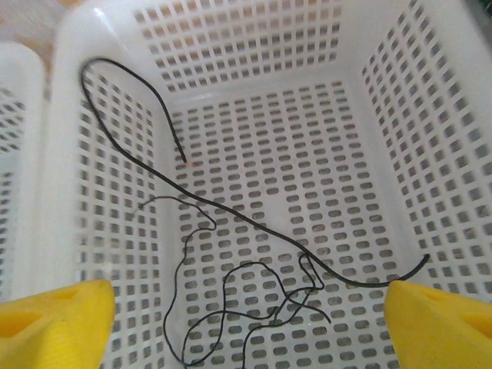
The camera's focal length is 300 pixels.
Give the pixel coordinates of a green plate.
Green plate not visible.

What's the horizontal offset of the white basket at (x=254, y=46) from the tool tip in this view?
Right 0.4 cm.

